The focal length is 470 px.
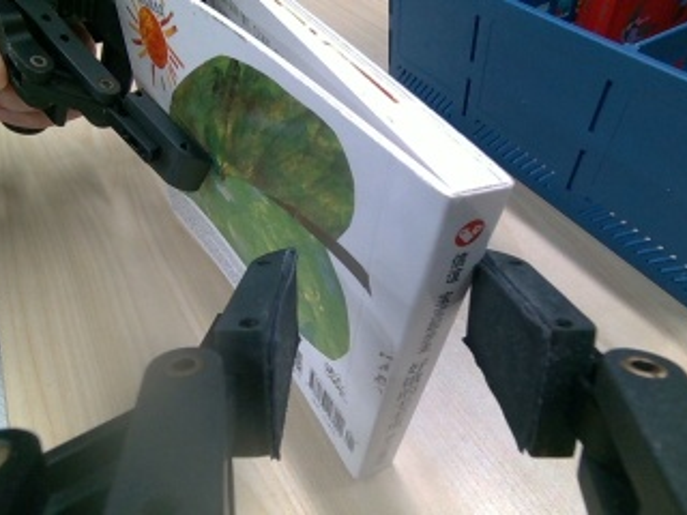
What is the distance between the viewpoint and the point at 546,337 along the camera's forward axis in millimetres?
70

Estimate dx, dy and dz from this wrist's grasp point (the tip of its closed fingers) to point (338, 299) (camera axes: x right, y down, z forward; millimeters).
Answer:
(-10, 4, 8)

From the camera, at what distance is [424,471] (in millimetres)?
171

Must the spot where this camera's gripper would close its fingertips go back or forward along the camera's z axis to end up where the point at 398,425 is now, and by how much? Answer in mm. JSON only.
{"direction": "forward", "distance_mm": 35}

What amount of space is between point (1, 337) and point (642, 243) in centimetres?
30.7

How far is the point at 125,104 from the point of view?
177 millimetres

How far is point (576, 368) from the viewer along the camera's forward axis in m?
0.07

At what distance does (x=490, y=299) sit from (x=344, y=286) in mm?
37

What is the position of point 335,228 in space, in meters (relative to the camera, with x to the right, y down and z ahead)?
(-0.002, -0.006, 0.104)

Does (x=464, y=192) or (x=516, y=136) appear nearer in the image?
(x=464, y=192)

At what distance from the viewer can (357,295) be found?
0.347ft

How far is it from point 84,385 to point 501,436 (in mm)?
177

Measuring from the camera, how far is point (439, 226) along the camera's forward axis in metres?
0.08

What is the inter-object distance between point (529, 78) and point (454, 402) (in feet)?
0.52

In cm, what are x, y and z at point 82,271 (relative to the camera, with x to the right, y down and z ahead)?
(-14.0, 0.7, 24.8)

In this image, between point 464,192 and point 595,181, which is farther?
point 595,181

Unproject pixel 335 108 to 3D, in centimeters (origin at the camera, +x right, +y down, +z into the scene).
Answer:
(-0.1, -2.9, 8.9)

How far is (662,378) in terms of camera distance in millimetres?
63

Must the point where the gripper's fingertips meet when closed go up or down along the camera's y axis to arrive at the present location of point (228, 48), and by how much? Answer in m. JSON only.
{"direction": "up", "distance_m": 0.068}

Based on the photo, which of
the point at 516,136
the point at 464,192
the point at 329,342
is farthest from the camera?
the point at 516,136

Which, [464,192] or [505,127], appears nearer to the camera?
[464,192]

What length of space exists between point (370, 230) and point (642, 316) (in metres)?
0.17

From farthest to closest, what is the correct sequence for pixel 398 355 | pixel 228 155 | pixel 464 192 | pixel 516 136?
pixel 516 136, pixel 228 155, pixel 398 355, pixel 464 192

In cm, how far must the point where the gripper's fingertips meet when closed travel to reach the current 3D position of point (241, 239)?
9.0

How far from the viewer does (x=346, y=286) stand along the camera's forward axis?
0.11m

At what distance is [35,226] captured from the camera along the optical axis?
27.5cm

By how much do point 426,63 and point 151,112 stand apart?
0.617 feet
